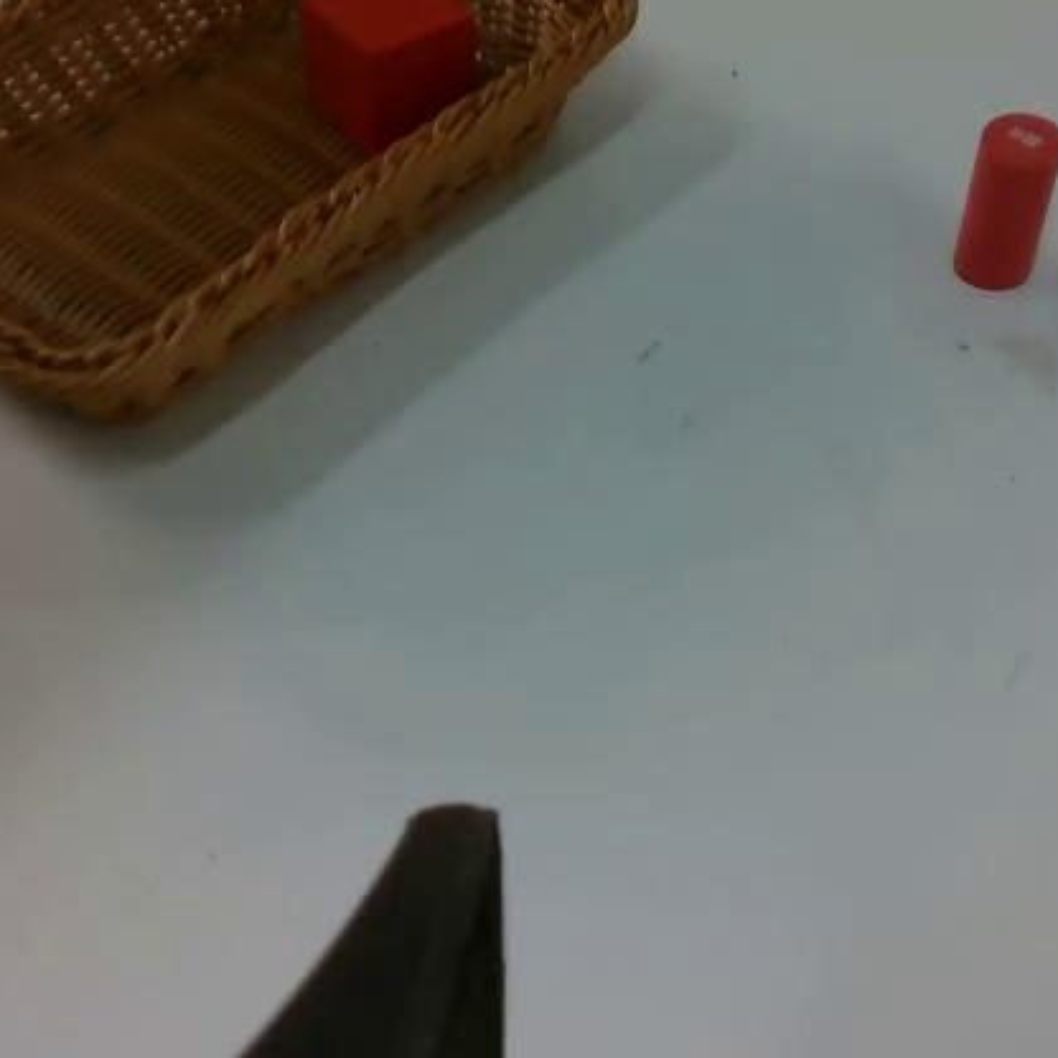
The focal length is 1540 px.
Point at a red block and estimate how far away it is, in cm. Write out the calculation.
Pixel: (390, 41)
Edge pixels: (309, 82), (475, 25)
Span in the image = √((475 - 309)² + (82 - 25)²) = 176 px
True span ≈ 7.2 cm
Depth = focal length × true span / span in the image = 1540 × 7.2 / 176 = 63.0 cm
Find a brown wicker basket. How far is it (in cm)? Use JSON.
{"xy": [95, 181], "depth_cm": 60.9}
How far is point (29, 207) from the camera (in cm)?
59.8
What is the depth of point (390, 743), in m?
0.46
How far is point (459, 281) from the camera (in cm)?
59.0
